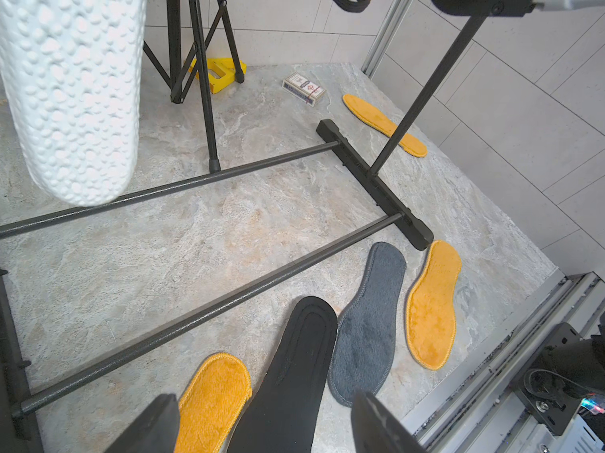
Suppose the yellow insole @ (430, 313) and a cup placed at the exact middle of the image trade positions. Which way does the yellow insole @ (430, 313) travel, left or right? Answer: Left
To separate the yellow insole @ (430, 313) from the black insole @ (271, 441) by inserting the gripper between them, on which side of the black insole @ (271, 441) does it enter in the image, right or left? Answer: Right
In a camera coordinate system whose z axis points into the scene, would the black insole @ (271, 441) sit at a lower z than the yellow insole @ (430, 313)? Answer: Yes
